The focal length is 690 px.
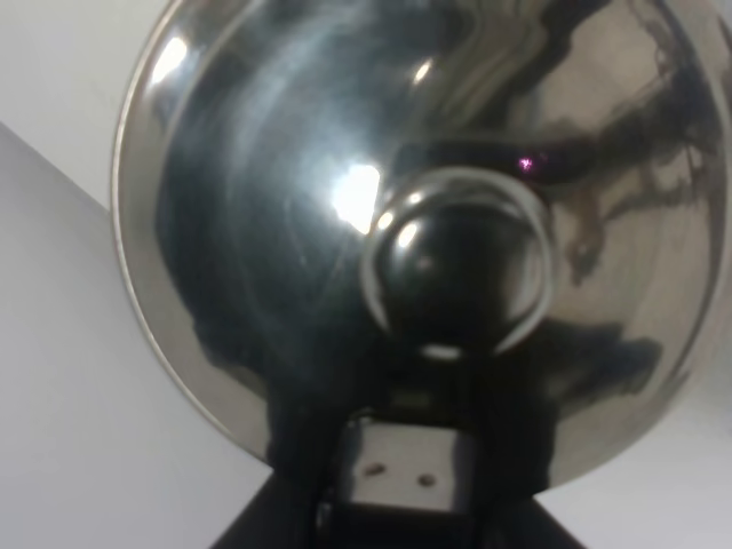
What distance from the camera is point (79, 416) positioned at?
1.225 feet

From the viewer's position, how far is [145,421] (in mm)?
377

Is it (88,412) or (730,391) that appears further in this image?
(88,412)

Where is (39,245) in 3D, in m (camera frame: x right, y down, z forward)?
(-0.191, -0.015, 0.412)

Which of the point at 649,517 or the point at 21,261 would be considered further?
the point at 21,261

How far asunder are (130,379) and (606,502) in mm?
251

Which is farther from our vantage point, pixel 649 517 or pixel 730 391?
pixel 649 517

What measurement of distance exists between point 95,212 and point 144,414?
13.0 centimetres

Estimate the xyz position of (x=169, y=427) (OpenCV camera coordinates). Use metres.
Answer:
(-0.105, 0.085, 0.377)

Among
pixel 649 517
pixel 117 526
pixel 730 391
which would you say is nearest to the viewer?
pixel 730 391

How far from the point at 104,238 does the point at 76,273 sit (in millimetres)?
27

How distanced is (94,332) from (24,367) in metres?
0.04

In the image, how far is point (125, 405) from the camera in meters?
0.38

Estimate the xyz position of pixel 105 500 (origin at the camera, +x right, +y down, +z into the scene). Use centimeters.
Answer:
(-13.2, 11.7, 35.8)

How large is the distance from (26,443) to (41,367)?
4.0cm

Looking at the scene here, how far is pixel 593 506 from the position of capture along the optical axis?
0.29m

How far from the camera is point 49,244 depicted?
413 mm

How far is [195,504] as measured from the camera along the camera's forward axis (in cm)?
36.2

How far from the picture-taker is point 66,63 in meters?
0.34

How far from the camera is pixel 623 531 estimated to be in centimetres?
28.7

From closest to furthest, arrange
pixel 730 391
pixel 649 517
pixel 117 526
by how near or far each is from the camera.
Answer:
1. pixel 730 391
2. pixel 649 517
3. pixel 117 526

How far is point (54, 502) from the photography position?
355 mm

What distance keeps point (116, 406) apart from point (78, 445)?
0.086ft
